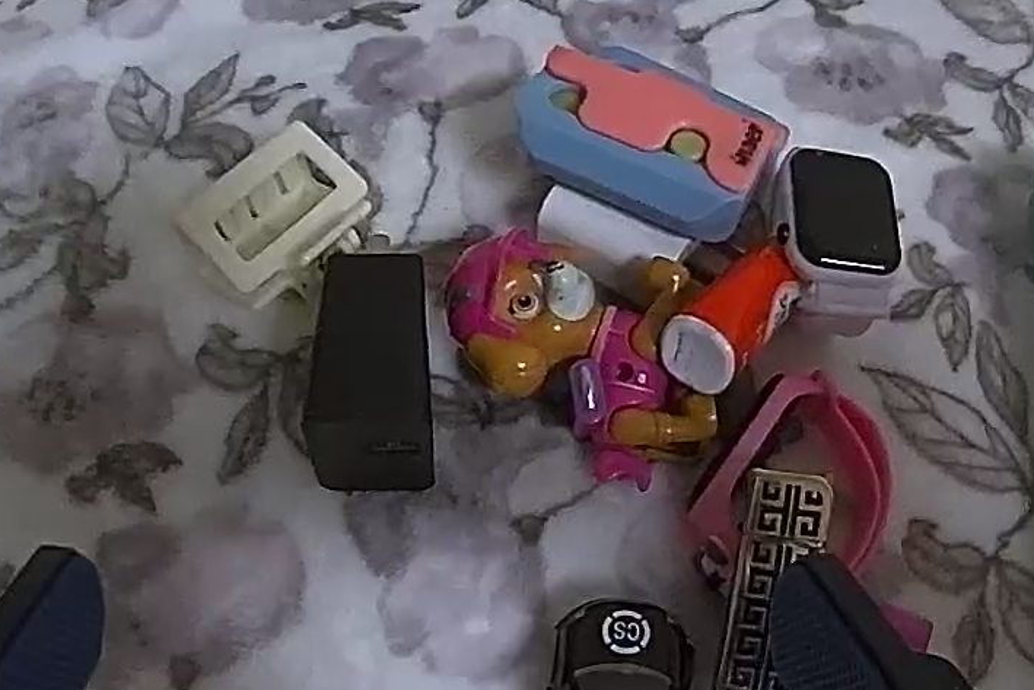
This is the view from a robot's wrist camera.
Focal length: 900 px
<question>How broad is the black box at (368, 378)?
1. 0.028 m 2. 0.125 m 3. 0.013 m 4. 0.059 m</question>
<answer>1</answer>
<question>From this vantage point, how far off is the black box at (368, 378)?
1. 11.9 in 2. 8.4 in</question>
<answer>2</answer>
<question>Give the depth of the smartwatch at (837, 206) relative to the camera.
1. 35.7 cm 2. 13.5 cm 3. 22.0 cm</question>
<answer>3</answer>
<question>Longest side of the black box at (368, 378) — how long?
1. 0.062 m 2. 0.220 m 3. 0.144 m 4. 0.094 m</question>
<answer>1</answer>
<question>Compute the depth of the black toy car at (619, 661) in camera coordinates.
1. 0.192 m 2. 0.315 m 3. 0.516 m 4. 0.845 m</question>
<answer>1</answer>
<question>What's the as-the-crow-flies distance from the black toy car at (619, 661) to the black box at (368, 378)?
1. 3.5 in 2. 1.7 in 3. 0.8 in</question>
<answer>1</answer>
